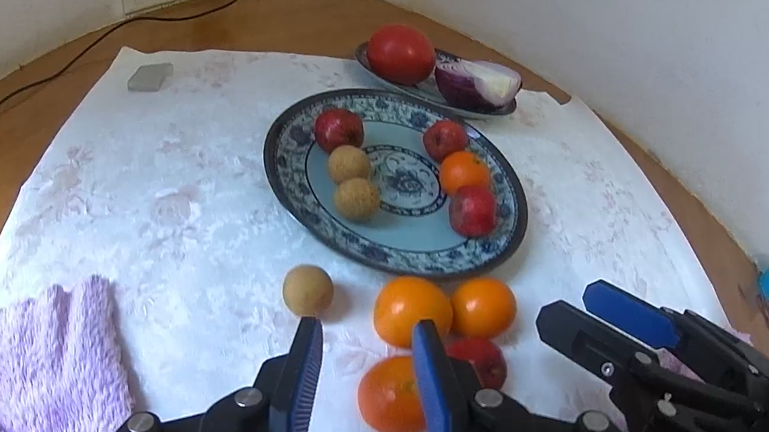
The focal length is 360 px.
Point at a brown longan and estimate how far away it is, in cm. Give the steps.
Position in the image: (307, 289)
Edge pixels: (282, 291), (334, 291)
Span in pixels = 334 − 282 = 52 px
Real span ≈ 2.3 cm
Depth = focal length × real span ÷ span in pixels = 360 × 2.3 ÷ 52 = 15.9 cm
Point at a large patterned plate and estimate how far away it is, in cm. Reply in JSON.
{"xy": [285, 182], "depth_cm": 19.8}
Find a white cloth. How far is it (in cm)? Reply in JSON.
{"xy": [155, 211], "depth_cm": 18.1}
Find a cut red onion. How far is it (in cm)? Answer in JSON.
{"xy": [477, 83], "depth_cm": 27.2}
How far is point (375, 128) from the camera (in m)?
0.265
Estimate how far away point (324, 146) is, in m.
0.222
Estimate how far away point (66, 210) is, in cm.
16.5
